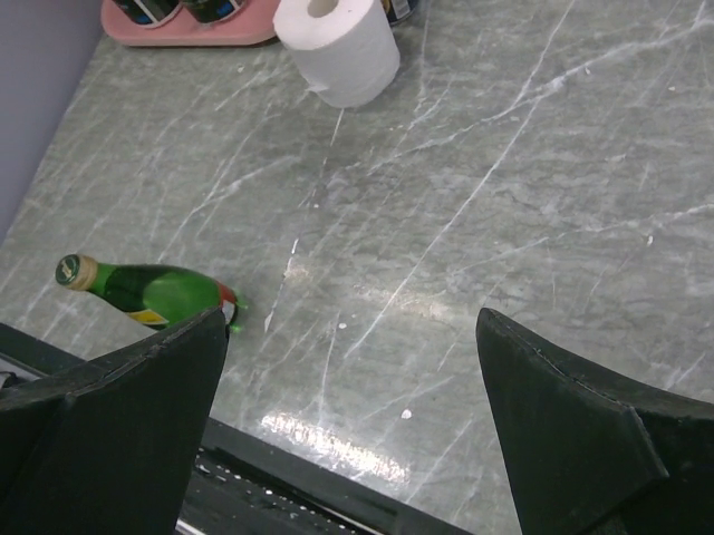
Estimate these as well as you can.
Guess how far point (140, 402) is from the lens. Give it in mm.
Approximately 94 mm

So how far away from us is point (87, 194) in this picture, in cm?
Approximately 63.6 cm

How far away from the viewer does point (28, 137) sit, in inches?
Approximately 27.3 in

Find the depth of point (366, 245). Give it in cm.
Approximately 46.4 cm

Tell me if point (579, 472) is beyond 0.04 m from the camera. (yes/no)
Yes

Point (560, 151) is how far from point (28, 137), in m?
Approximately 0.784 m

